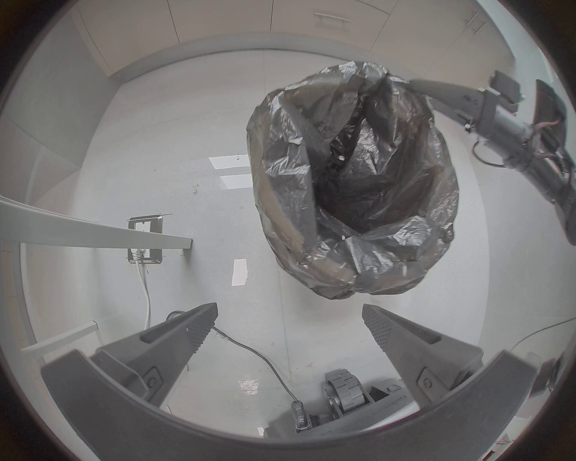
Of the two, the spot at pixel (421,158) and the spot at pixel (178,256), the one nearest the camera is the spot at pixel (421,158).
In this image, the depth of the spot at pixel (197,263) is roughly 326 mm.
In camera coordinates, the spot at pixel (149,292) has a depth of 296 mm.
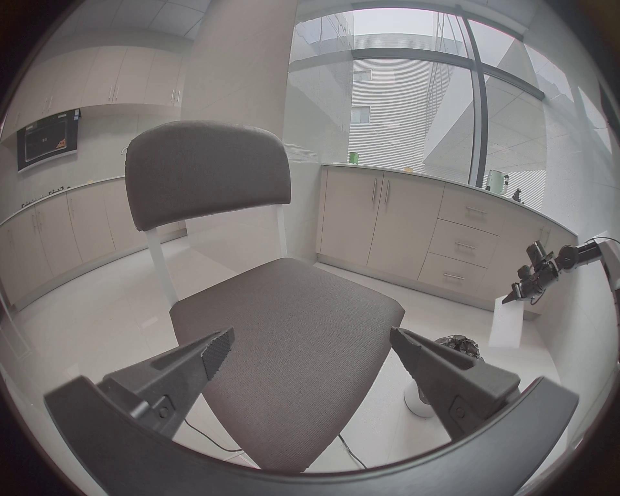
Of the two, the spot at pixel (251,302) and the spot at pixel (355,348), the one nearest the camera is the spot at pixel (355,348).
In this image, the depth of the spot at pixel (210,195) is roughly 303 mm.
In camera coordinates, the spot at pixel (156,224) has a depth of 237 mm.
